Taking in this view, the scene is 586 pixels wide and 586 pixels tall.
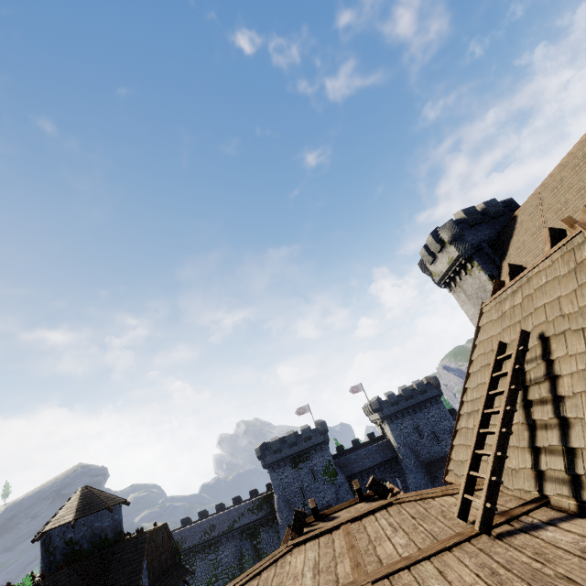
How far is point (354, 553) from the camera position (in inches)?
189

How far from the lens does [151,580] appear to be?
21.4 metres

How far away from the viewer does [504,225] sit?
2497cm

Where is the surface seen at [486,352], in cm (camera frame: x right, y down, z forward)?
(420, 128, 636)

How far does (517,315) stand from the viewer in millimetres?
5453

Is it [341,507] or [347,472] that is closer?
[341,507]

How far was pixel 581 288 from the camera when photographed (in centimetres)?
410

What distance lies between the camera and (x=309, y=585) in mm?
4426

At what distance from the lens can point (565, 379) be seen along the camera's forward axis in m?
4.10

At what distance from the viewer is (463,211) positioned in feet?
87.9

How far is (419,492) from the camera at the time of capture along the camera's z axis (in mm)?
6328

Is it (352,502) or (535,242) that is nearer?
(352,502)

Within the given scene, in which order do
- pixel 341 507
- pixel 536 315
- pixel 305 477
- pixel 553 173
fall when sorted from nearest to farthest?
pixel 536 315 < pixel 341 507 < pixel 553 173 < pixel 305 477

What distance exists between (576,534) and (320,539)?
4.63m

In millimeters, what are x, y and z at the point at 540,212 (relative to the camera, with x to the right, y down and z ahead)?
(17250, -5580, 20406)

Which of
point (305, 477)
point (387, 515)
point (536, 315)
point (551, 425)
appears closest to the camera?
point (551, 425)

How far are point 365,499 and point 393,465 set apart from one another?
154 feet

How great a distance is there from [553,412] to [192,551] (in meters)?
57.4

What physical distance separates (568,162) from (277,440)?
4592 centimetres

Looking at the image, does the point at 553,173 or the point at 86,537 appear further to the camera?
the point at 86,537

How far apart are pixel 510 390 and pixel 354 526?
14.0 ft

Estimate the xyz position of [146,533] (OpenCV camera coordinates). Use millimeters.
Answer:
(-11386, 18739, 22844)

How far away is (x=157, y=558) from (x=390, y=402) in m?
35.5
